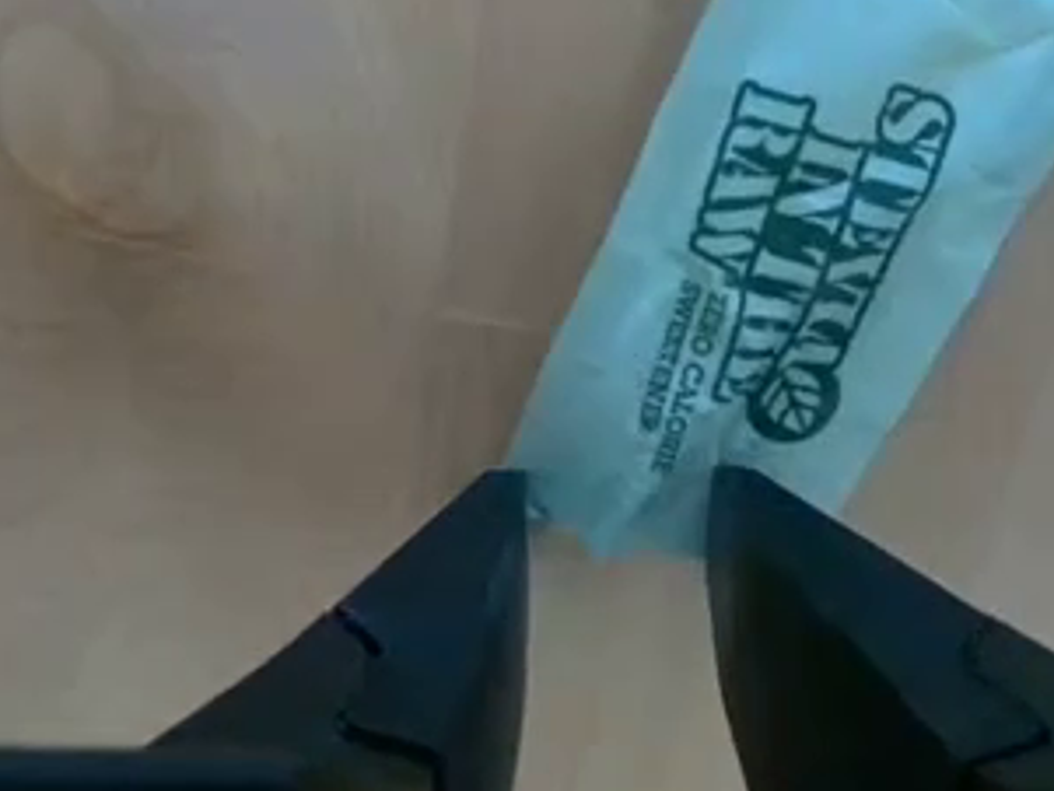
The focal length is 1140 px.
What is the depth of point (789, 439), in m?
0.092
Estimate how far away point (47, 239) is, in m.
0.090
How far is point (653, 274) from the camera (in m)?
0.087
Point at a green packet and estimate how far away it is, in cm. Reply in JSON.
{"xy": [898, 71], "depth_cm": 8.1}
